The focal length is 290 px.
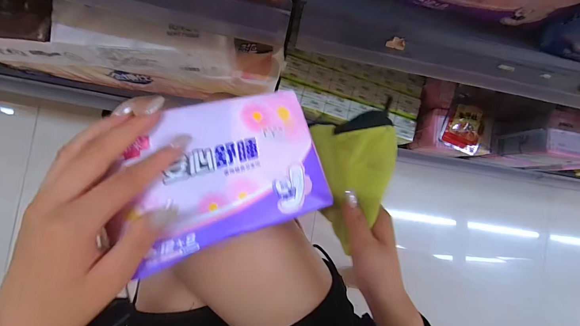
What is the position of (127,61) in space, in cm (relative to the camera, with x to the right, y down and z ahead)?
(-26.2, -16.4, 46.0)

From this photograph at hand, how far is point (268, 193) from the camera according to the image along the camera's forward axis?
218 mm

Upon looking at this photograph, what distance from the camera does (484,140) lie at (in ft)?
2.04

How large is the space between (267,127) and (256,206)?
65 millimetres

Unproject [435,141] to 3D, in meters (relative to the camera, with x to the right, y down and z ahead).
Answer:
(0.316, -0.046, 0.621)

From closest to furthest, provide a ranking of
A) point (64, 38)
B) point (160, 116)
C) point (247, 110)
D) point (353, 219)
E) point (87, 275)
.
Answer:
1. point (87, 275)
2. point (160, 116)
3. point (247, 110)
4. point (353, 219)
5. point (64, 38)

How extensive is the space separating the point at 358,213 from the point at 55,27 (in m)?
0.48

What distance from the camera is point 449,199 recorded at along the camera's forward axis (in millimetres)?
1413

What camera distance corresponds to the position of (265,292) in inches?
13.01

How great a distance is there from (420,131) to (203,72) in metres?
0.48

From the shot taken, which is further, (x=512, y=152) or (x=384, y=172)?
(x=512, y=152)

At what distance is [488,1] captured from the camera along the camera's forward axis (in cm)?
28.7

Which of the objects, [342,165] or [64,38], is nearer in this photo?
[342,165]

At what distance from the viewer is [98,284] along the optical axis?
0.541ft

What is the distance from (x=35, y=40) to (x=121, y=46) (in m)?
0.12

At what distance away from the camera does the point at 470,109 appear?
0.63 m

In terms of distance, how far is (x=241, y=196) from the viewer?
0.682 ft

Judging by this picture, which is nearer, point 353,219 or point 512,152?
point 353,219

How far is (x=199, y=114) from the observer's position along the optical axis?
0.21 m

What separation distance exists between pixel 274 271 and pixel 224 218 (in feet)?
0.51

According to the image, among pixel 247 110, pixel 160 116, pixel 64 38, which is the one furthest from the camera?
pixel 64 38

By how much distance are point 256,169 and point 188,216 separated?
5.9 cm

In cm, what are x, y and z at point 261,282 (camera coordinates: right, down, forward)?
(-3.3, 13.7, 32.8)
